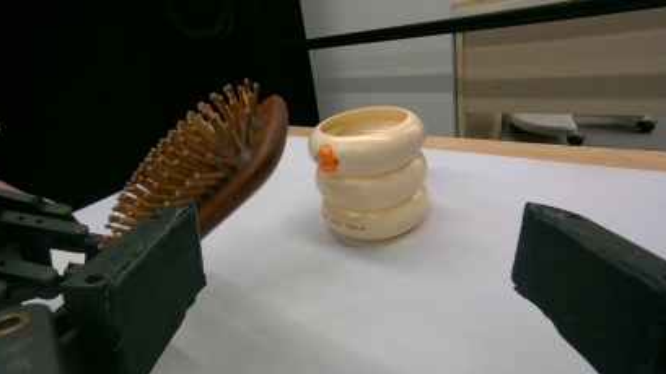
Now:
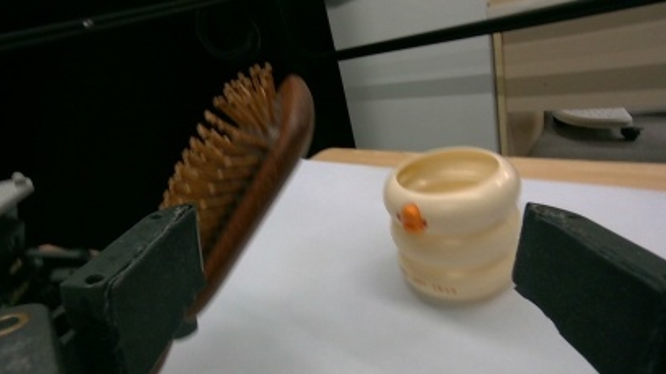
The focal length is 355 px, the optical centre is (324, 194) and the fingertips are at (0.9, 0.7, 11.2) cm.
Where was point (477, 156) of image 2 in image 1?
[393, 113]
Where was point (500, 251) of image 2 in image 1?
[405, 191]
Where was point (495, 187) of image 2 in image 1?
[401, 133]
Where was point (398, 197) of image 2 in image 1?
[317, 141]
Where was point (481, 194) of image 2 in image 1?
[387, 137]
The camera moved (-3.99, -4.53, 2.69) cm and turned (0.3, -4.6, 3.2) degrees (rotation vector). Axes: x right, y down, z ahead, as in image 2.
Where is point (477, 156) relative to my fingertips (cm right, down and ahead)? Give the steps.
Match in image 1: (393, 113)
Lens distortion: small
With the camera's turn undone = (393, 113) rotated by (-0.3, 4.6, -3.2) degrees = (418, 109)
Parallax in x = 418 − 477 = -59 px
Pixels from centre = 418 − 324 = 94 px
Depth = (focal length × move right − pixels from centre × move ahead) / parallax = (355 × (-3.99) − 94 × 2.69) / (-59) = (-1416.45 − 252.86) / (-59) = -1669.31 / (-59) = 28.3 cm
Right of the camera = (x − centre x) × depth / focal length = (477 − 324) × 28.3 / 355 = 12.2 cm
Down from the camera = (y − centre y) × depth / focal length = (156 − 194) × 28.3 / 355 = -3.0 cm
Offset = (right, down, depth) − fingertips = (12.2, -3.0, 28.3) − (0.9, 0.7, 11.2) = (11.3, -3.7, 17.1) cm
Between the fingers? no
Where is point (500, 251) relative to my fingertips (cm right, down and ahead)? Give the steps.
Match in image 1: (405, 191)
Lens distortion: small
With the camera's turn undone = (405, 191) rotated by (-0.3, 4.6, -3.2) degrees = (435, 187)
Parallax in x = 435 − 500 = -65 px
Pixels from centre = 435 − 324 = 111 px
Depth = (focal length × move right − pixels from centre × move ahead) / parallax = (355 × (-3.99) − 111 × 2.69) / (-65) = (-1416.45 − 298.59) / (-65) = -1715.04 / (-65) = 26.4 cm
Right of the camera ≈ 13.2 cm
Down from the camera ≈ 4.3 cm
Offset = (right, down, depth) − fingertips = (13.2, 4.3, 26.4) − (0.9, 0.7, 11.2) = (12.3, 3.6, 15.2) cm
Between the fingers? no
